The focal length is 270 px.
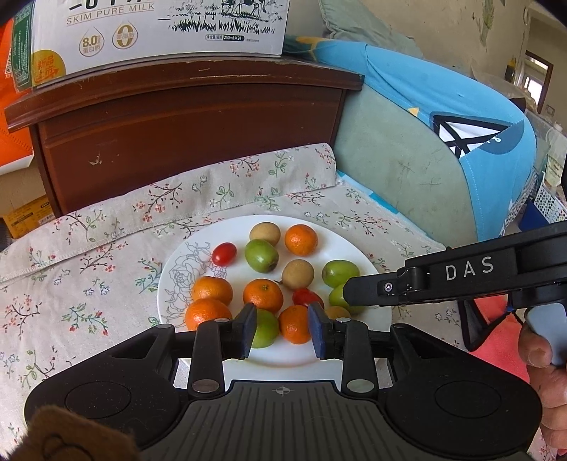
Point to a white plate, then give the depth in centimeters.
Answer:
[340, 244], 27.9 centimeters

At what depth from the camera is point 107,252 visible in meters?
0.237

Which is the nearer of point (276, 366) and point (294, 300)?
point (276, 366)

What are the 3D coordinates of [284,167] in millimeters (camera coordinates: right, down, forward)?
(0, -107, 355)

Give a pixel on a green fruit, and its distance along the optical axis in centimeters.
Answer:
(266, 329), 17.3 centimeters

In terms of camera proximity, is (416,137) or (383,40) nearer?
(416,137)

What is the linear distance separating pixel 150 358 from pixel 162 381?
1.4cm

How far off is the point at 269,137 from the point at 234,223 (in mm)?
154

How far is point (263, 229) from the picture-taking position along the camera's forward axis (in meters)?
0.256

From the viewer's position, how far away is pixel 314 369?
17.4cm

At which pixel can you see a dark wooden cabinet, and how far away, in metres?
(191,128), 0.276 metres

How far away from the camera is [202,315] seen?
162 mm

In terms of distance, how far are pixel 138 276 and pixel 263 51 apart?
33.1 centimetres

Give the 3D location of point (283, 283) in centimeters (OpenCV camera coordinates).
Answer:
(-0.1, 3.3, 22.7)

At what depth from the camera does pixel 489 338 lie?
19.8cm

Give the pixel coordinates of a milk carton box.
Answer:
(155,32)

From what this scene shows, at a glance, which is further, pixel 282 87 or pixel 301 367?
pixel 282 87

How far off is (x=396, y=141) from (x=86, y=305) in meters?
0.442

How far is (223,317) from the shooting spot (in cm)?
16.9

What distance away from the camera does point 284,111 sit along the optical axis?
0.336 meters

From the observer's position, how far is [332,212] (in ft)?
1.159
